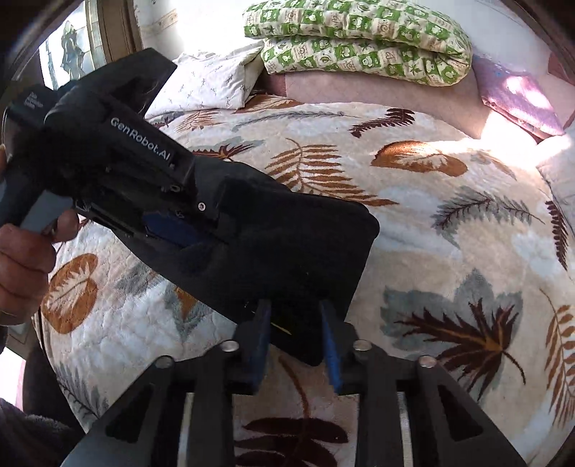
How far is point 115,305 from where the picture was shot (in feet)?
0.49

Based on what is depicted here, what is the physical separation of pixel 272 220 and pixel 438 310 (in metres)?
0.14

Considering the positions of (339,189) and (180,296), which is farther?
(339,189)

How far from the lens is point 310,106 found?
1.465 feet

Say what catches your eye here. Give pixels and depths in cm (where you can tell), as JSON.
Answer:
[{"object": "white pillow", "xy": [208, 83], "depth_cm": 42.6}, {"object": "pants", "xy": [298, 244], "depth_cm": 14.5}, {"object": "window", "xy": [68, 50]}, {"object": "purple cloth", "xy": [518, 93]}]

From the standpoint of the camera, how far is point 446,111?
342 mm

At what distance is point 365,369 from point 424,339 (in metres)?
0.09

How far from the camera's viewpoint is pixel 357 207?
153mm

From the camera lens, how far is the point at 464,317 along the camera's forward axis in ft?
0.41

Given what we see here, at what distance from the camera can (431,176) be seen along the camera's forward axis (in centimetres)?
23.7

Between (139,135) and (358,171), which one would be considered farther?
(358,171)

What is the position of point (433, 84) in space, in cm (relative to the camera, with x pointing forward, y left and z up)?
(29.2, -28.8, 33.2)

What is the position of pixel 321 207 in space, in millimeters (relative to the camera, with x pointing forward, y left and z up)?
(155, -20, 27)

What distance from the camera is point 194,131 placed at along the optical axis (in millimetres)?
396

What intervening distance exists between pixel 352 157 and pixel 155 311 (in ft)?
0.93

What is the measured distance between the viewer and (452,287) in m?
0.14

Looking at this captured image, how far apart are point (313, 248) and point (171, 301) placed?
11.9 centimetres
